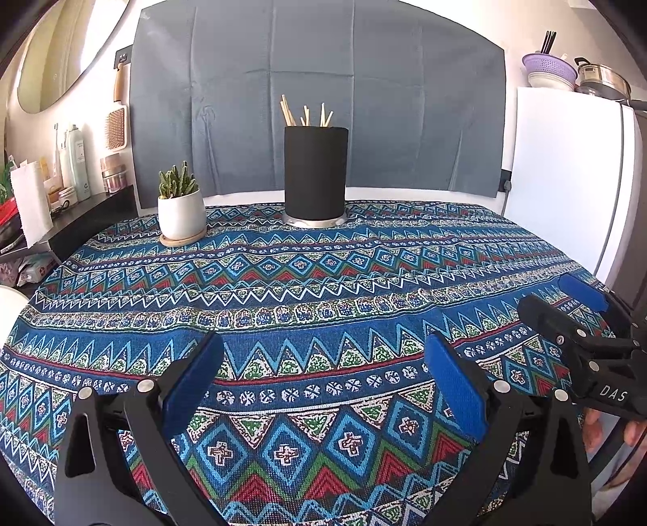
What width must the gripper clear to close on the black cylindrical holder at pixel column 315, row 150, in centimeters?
roughly 9.9 cm
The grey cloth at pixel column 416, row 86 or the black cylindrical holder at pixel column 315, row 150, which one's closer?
the black cylindrical holder
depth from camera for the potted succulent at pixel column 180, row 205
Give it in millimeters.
roughly 306 mm
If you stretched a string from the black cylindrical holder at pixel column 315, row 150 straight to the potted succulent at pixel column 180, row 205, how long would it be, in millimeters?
roughly 214 mm
